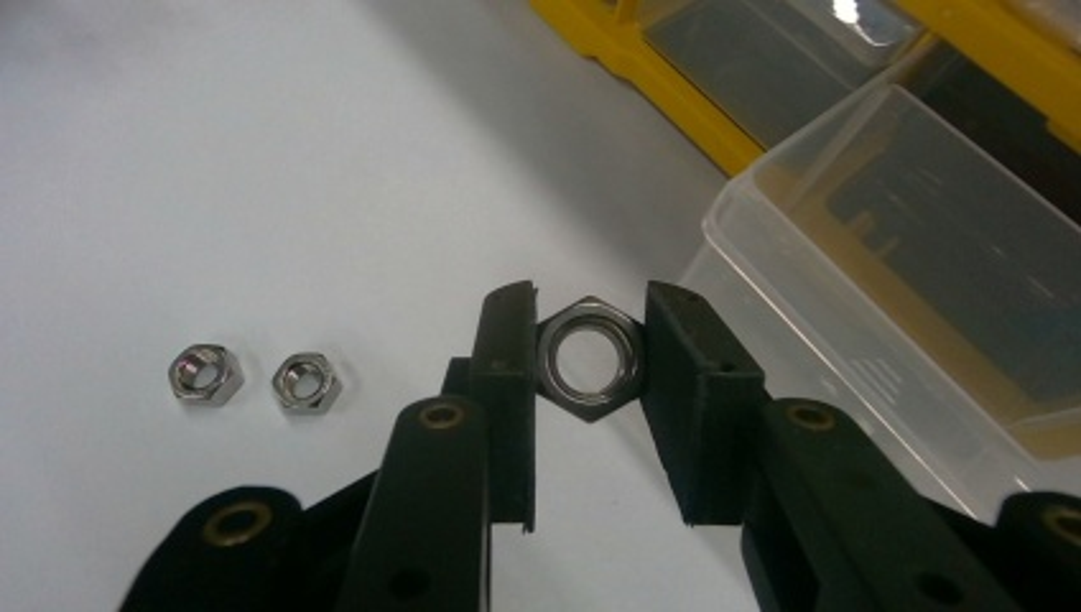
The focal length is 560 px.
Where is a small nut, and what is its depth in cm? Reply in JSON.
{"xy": [205, 371], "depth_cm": 21.2}
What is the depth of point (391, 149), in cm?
26.2
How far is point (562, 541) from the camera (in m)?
0.199
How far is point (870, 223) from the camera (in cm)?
21.3
